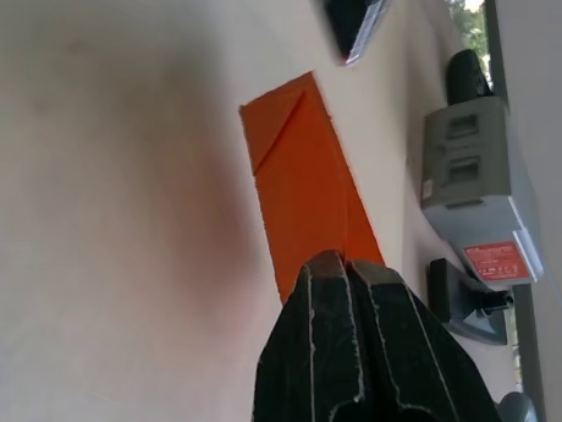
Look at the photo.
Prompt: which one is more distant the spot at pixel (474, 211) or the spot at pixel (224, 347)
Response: the spot at pixel (474, 211)

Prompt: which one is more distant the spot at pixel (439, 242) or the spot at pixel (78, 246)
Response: the spot at pixel (439, 242)

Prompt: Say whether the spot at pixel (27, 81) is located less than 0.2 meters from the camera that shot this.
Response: yes

